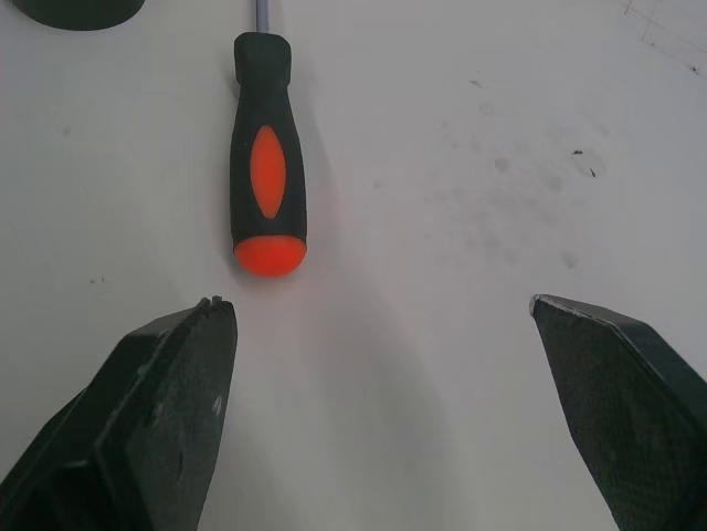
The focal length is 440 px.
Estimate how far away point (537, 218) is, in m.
0.175
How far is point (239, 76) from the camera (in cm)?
15.2
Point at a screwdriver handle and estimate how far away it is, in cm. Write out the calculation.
Location: (267, 166)
Endpoints: (231, 155), (300, 153)
Apparent span = √((300 − 231)² + (155 − 153)²) = 69 px
Real span ≈ 2.2 cm
Distance from the camera = focal length × real span ÷ apparent span = 440 × 2.2 ÷ 69 = 14.0 cm
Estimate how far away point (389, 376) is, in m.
0.138
